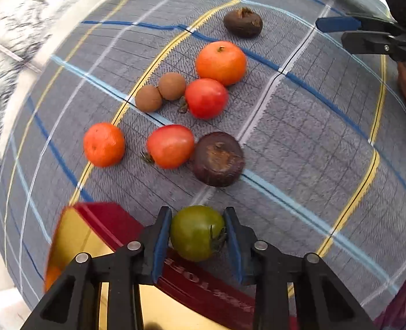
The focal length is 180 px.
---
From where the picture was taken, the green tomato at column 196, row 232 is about ten centimetres away.
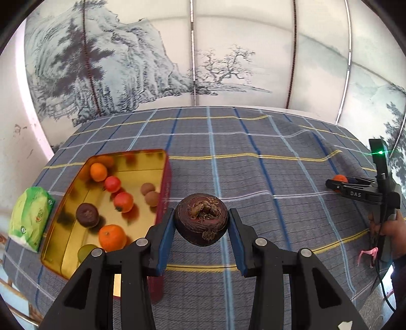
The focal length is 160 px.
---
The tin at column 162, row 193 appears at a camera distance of twenty centimetres.
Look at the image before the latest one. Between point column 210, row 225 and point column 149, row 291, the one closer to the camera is point column 210, row 225.
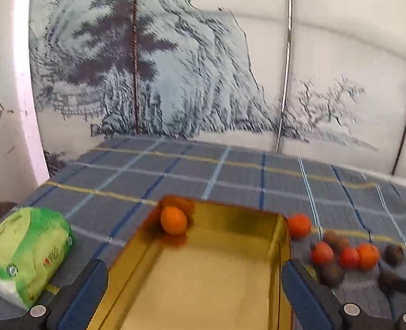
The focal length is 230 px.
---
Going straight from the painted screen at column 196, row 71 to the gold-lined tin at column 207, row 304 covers sixty-seven centimetres.
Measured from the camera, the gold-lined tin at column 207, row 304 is twenty-two centimetres away.
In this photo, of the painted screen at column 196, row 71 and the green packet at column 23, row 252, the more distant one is the painted screen.
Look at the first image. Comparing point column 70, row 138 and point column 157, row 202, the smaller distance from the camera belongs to point column 157, row 202.
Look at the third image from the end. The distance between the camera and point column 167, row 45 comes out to sixteen centimetres.
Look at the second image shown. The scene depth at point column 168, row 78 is sixty-one centimetres.
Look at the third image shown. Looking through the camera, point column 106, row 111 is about eighty centimetres away.
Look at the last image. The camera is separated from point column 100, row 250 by twenty-eight centimetres.
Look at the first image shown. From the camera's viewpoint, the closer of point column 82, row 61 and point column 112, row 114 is point column 112, row 114.
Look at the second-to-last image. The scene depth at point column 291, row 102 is sixty-eight centimetres.
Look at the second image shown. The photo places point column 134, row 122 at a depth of fifty centimetres.
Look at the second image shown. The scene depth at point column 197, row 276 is sixteen centimetres.
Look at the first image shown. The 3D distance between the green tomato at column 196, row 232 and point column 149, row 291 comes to nine centimetres.
